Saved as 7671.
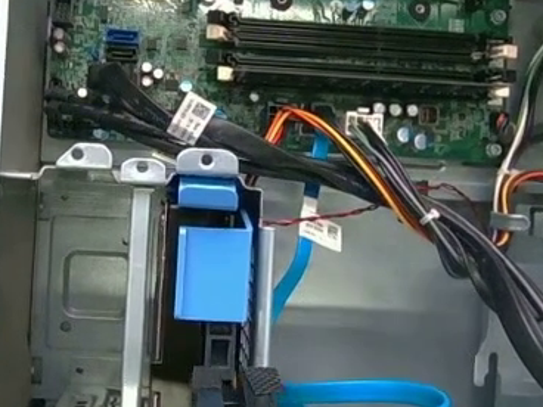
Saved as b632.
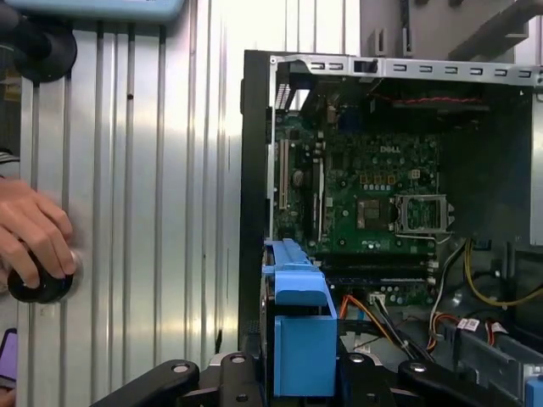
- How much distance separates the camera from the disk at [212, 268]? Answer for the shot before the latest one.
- The z-distance from the camera to the disk at [212, 268] is 165 millimetres.
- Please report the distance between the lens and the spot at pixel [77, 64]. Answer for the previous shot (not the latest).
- Looking through the camera, the spot at pixel [77, 64] is about 289 millimetres away.
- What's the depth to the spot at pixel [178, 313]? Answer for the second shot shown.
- The z-distance from the camera to the spot at pixel [178, 313] is 438 millimetres.
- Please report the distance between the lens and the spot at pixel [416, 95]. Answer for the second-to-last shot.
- From where the picture was taken, the spot at pixel [416, 95] is about 315 millimetres away.
